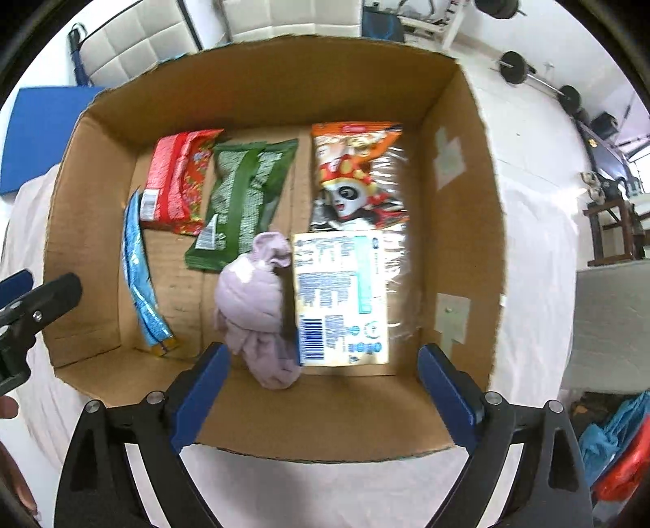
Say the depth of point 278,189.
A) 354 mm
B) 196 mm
B
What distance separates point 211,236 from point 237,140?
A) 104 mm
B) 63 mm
A
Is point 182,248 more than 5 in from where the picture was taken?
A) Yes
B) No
A
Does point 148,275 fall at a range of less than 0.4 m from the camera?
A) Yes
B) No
A
